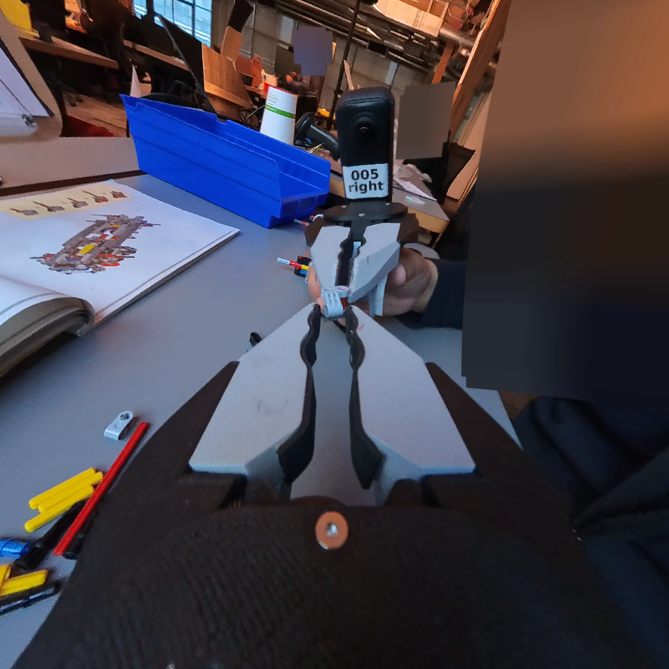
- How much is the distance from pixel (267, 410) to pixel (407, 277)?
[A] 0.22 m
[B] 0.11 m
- [A] 0.22 m
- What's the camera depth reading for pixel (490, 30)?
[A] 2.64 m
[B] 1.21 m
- [A] 2.64 m
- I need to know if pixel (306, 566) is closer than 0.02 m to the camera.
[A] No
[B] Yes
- [A] No
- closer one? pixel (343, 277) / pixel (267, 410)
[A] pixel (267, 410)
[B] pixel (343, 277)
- [A] pixel (267, 410)
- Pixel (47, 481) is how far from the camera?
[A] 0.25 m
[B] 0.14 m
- [B] 0.14 m
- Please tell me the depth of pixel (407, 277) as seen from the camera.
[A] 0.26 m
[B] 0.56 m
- [A] 0.26 m
